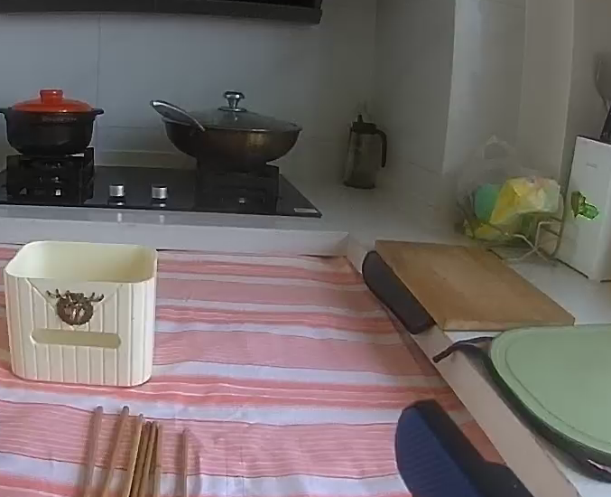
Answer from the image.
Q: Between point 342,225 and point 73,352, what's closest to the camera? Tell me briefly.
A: Checking point 342,225 against point 73,352, the one with less depth is point 73,352.
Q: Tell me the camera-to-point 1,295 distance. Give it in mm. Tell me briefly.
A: In camera coordinates, point 1,295 has a depth of 725 millimetres.
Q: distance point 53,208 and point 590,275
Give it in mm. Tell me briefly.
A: The distance separating point 53,208 and point 590,275 is roughly 1062 millimetres.
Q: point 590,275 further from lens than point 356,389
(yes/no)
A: yes
